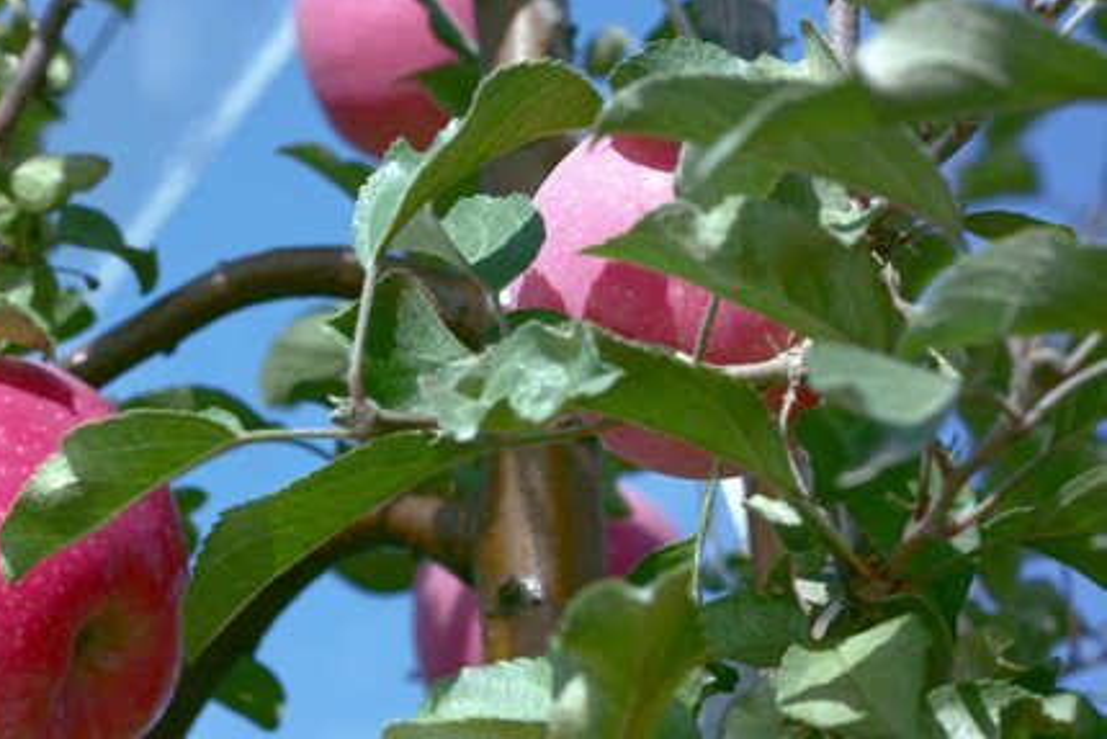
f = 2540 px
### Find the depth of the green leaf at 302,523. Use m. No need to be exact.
Close to 0.57 m.

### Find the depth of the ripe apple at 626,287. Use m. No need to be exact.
Close to 0.58 m.

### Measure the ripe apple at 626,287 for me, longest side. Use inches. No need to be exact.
Probably 3 in.

